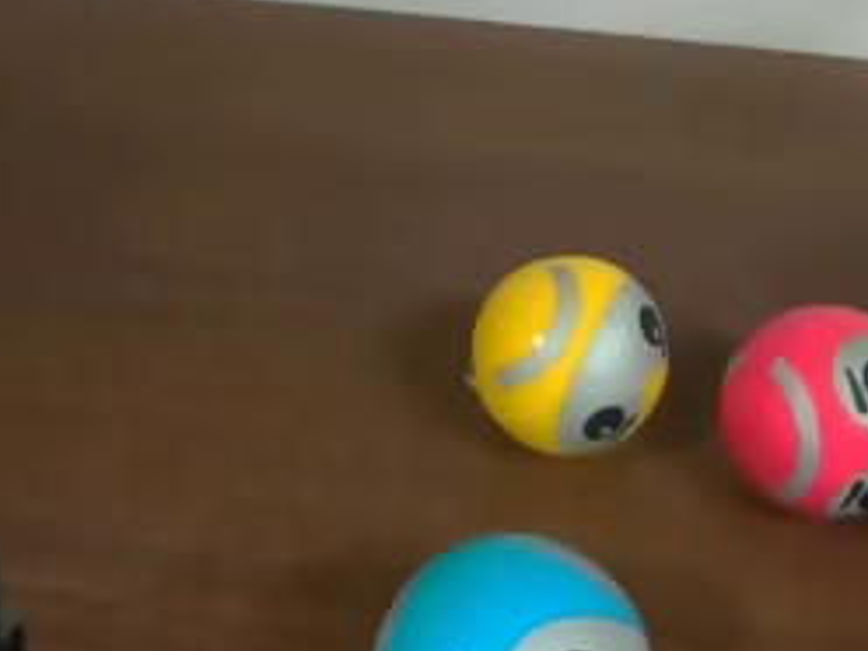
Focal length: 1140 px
Input: Would the yellow ball at (572, 334) need a longer hook than the blue ball at (509, 649) to pull it in to the camera? Answer in JSON.
Output: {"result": "yes"}
Input: If the yellow ball at (572, 334) slid sideways at a constant speed, which way, right or left, would get it out of the photo later? Answer in JSON.
Output: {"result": "left"}
